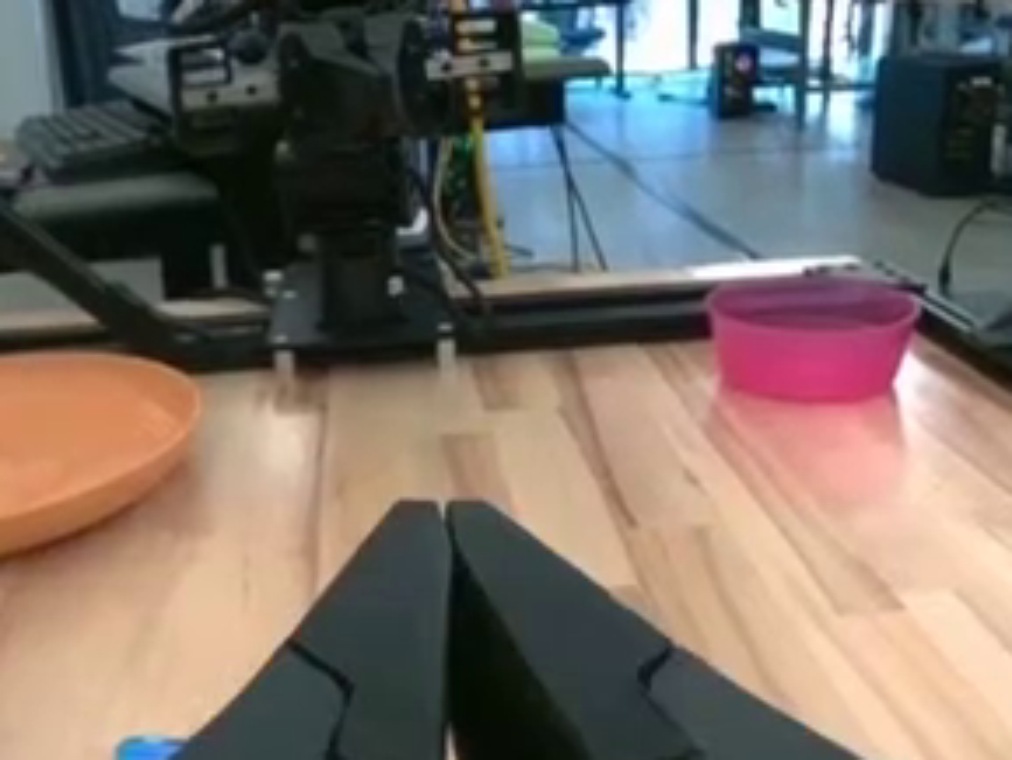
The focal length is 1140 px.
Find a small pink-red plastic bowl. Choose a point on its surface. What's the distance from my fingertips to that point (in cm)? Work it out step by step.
Where the fingertips would meet: at (458, 549), depth ~ 10.9 cm
Small pink-red plastic bowl: at (814, 337), depth ~ 63.8 cm
Ahead = object depth - fingertip depth = 63.8 - 10.9 = 52.9 cm
Right of the fingertips ~ 25.1 cm
Down from the fingertips ~ -2.8 cm
Straight-line distance = sqrt(ahead**2 + right**2 + down**2) = sqrt(52.9**2 + 25.1**2 + (-2.8)**2) = 58.6 cm
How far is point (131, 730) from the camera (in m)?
0.40
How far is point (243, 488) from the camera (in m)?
0.59
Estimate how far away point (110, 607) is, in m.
0.48
